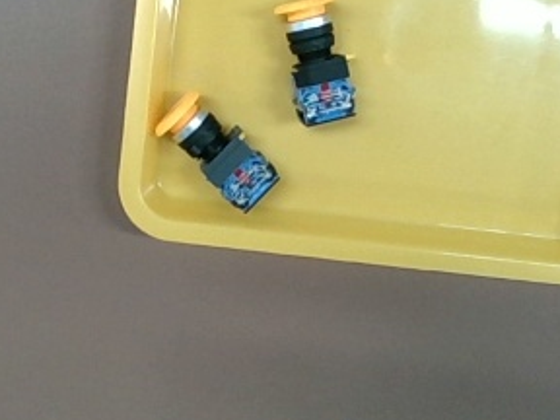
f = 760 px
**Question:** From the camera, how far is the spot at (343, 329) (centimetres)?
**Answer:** 53.5

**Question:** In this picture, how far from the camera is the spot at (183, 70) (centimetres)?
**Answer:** 48.8

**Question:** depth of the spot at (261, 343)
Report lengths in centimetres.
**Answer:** 53.0

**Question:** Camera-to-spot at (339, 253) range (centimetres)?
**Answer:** 49.7

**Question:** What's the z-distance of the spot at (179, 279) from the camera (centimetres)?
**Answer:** 51.5

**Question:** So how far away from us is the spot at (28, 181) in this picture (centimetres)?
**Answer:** 49.1

